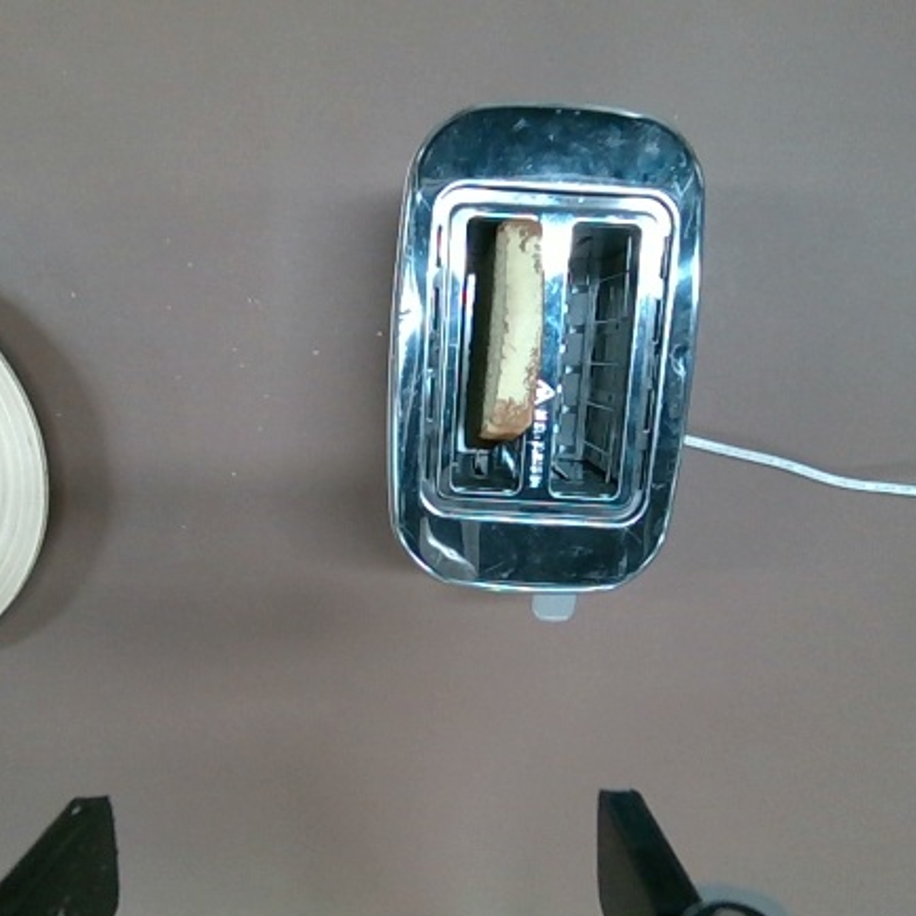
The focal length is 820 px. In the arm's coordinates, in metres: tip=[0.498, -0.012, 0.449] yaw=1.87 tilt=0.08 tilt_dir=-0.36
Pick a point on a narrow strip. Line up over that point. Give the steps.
Narrow strip: at (511, 328)
Going straight down, the gripper lands at: (410, 531)
Error right in the picture ≈ 0.050 m
Error up in the picture ≈ 0.103 m
Picture right, in the arm's axes = (cos(yaw), sin(yaw)) = (cos(1.87), sin(1.87)) = (-0.295, 0.956)
Picture up, in the arm's axes = (-sin(yaw), cos(yaw)) = (-0.956, -0.295)
Move = error right · picture right + error up · picture up = 0.050 · (-0.295, 0.956) + 0.103 · (-0.956, -0.295) = (-0.113, 0.017) m
Target = tip + move = (0.498, -0.012) + (-0.113, 0.017) = (0.385, 0.005) m
Distance to move = √((-0.113)² + 0.017²) = 0.114 m
Lined up already (within 0.02 m)? 0.114 ≥ 0.02, so no
